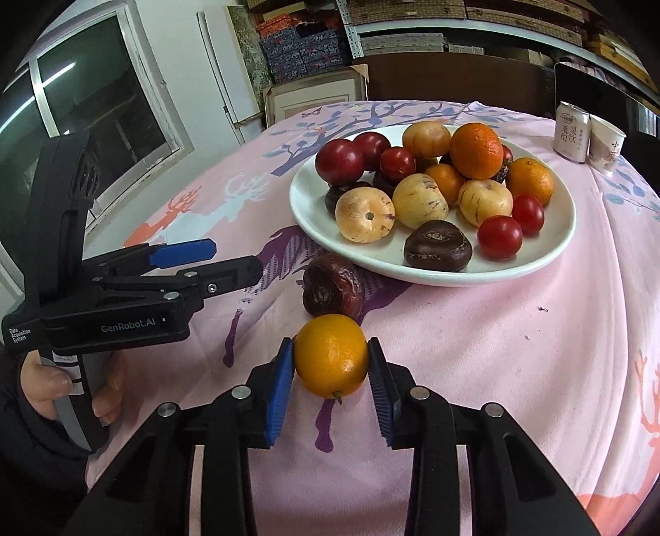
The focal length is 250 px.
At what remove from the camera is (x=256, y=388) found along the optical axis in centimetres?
8.0

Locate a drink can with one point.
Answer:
(571, 132)

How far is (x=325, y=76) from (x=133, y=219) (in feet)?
3.82

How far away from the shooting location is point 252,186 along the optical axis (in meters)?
0.32

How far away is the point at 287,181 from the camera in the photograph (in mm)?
308

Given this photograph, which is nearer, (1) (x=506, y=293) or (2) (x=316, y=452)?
(2) (x=316, y=452)

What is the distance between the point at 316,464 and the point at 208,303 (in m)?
0.15

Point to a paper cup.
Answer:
(606, 144)

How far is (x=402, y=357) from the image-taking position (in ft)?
0.43

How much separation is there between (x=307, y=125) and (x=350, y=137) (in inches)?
11.17

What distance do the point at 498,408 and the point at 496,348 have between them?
7.0 cm

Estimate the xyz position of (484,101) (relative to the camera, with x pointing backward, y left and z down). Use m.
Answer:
(-0.728, -0.650, -0.763)

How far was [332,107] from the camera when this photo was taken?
21.44 inches

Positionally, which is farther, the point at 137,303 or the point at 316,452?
the point at 316,452

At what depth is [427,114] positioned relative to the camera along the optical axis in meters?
0.39

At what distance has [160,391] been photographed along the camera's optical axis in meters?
0.15

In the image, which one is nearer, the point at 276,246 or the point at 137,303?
the point at 137,303

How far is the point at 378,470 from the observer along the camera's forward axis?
0.09m

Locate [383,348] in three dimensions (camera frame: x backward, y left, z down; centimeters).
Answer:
(-13.8, -2.9, 3.8)

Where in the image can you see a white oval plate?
[553, 252]
